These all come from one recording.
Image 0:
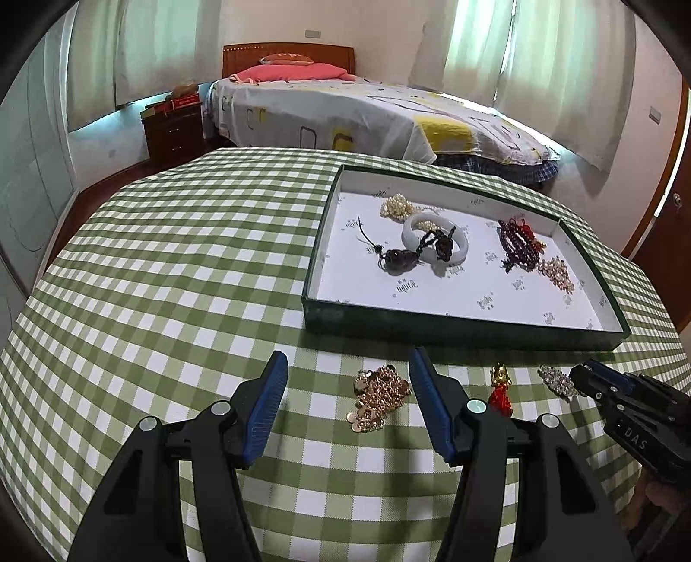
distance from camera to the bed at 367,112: 0.540 m.
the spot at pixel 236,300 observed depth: 0.185 m.
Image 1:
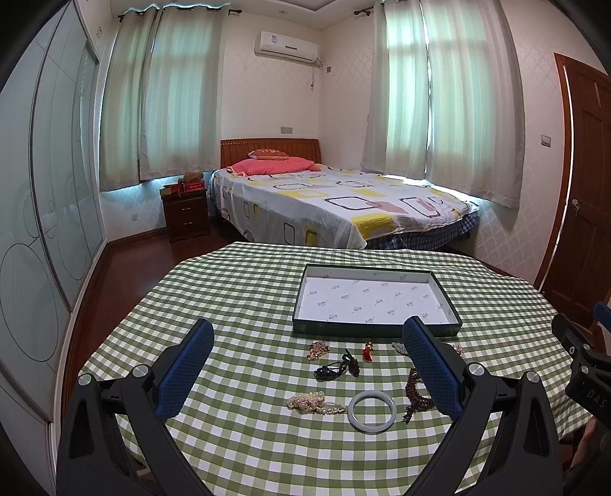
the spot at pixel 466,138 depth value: 1.377 m.
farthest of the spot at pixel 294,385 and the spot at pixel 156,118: The spot at pixel 156,118.
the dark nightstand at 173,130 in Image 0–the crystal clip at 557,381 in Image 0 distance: 2.198 m.
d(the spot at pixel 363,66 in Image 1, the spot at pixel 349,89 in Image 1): 0.370 m.
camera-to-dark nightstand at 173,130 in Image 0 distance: 1.320 m.
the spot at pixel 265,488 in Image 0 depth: 0.104 m.
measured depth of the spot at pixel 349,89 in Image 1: 2.294 m.
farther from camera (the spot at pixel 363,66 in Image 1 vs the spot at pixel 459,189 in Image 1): The spot at pixel 363,66 in Image 1.
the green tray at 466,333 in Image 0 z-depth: 0.159 m.
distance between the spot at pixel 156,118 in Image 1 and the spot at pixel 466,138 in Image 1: 2.822 m.
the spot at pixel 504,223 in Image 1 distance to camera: 1.373 m.
